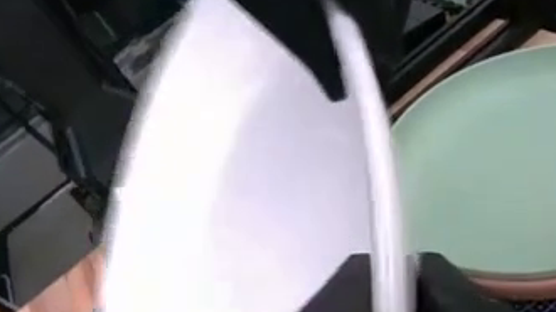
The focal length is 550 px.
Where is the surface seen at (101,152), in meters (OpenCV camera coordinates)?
(-0.109, -0.002, 0.353)

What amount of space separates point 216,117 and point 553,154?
0.255 meters

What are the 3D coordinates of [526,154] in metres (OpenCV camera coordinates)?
(0.166, -0.001, 0.351)

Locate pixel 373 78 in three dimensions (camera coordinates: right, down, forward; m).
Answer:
(0.017, -0.014, 0.098)

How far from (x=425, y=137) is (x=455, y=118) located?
28 millimetres

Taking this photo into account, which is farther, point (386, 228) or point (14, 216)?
point (14, 216)

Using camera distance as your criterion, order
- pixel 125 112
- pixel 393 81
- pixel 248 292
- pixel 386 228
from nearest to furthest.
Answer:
pixel 386 228 → pixel 248 292 → pixel 125 112 → pixel 393 81

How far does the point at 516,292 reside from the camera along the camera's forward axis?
0.289 meters

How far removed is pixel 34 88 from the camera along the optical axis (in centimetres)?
33.5

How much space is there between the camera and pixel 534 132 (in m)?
0.357

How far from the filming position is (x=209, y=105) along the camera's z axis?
181 millimetres

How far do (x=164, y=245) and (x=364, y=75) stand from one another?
0.108 m

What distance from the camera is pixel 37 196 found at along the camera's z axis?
7.666ft

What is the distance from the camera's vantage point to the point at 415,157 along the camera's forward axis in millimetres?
372

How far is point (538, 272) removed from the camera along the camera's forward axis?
0.892 ft

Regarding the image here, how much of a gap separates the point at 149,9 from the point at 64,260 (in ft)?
5.558

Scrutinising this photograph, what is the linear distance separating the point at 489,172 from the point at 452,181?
0.082 feet

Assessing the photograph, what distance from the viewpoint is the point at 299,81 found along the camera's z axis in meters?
0.154

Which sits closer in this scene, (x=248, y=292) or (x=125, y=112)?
(x=248, y=292)

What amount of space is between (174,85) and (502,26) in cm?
39.7

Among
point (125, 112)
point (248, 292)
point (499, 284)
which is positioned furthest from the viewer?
point (125, 112)

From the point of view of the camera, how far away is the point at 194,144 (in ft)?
0.604

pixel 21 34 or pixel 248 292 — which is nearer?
pixel 248 292
